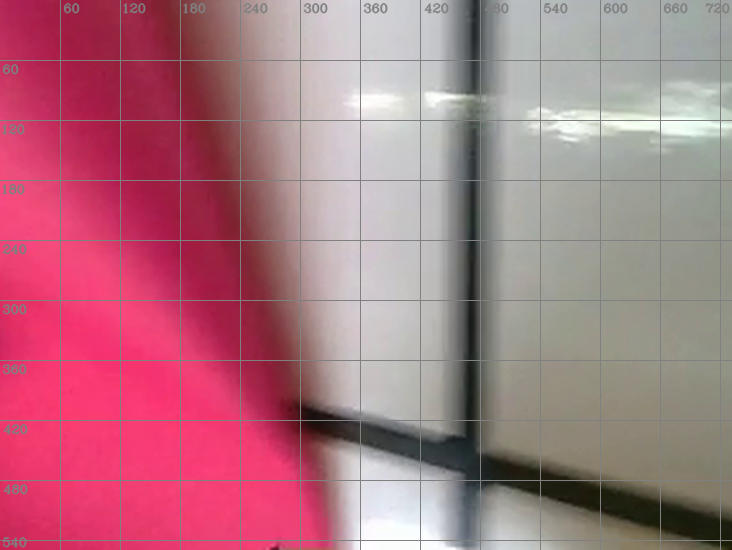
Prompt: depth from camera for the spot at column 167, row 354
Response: Around 12.1 cm.

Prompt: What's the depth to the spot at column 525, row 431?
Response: Around 10.3 cm.

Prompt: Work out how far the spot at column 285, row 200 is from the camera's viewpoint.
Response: Around 11.5 cm.

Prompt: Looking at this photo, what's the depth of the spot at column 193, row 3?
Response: Around 11.7 cm.

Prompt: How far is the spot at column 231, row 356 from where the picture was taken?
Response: Around 11.9 cm.

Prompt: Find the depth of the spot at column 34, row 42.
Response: Around 10.9 cm.

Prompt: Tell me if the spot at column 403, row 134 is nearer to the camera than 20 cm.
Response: Yes.

